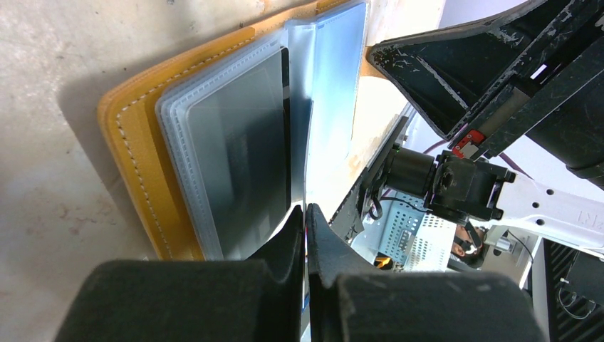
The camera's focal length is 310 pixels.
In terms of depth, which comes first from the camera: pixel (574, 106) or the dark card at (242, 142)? dark card at (242, 142)
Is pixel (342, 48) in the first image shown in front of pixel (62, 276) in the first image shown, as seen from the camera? nope
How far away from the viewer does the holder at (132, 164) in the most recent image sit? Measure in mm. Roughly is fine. 74
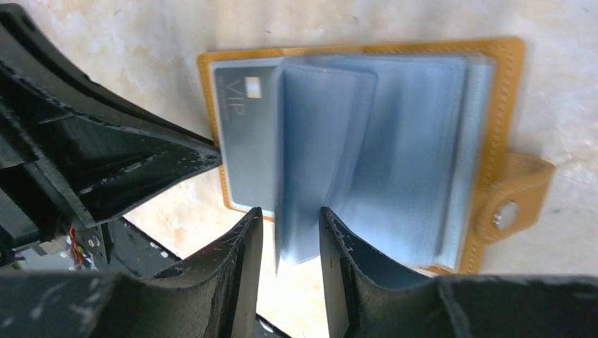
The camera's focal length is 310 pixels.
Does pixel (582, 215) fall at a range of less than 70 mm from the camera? nope
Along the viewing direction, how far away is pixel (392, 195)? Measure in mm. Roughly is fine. 137
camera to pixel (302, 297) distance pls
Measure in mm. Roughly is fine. 213
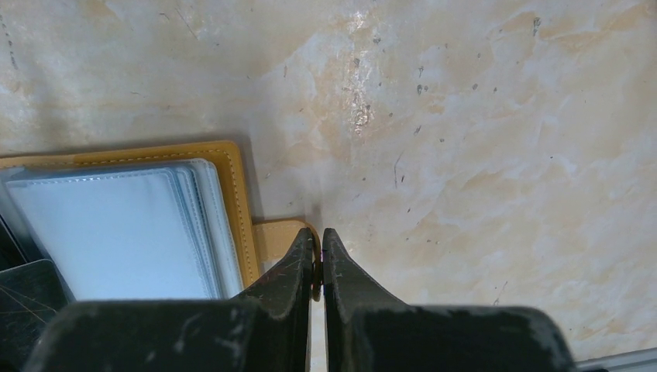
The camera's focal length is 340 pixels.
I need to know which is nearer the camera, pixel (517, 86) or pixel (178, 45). pixel (178, 45)
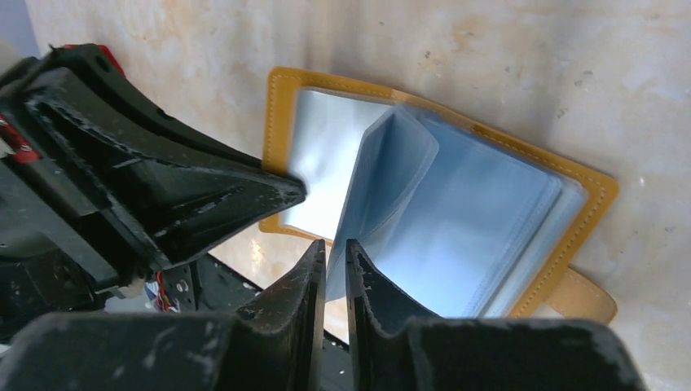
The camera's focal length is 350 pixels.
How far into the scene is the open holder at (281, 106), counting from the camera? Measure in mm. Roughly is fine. 167
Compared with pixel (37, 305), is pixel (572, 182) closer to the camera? yep
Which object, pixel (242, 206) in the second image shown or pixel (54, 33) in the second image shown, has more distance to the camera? pixel (54, 33) in the second image shown
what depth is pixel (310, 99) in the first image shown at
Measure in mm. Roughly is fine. 140
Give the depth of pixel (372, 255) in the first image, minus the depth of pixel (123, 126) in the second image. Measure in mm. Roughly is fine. 657
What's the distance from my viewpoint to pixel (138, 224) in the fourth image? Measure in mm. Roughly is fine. 158
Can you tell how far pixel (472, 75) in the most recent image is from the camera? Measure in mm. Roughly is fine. 149
